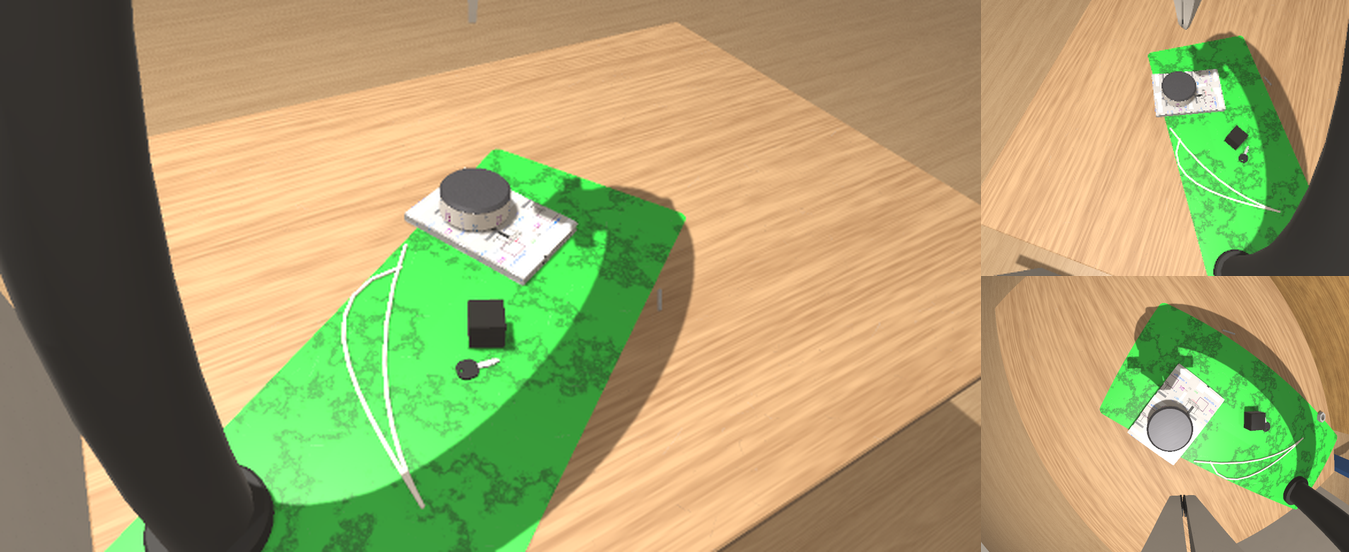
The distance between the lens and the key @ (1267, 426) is 0.354 m.
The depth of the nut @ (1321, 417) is 0.342 m.
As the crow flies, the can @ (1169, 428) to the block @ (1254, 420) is 0.172 m.
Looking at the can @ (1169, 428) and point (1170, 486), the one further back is point (1170, 486).
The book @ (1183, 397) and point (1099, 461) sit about 0.234 m from each other.
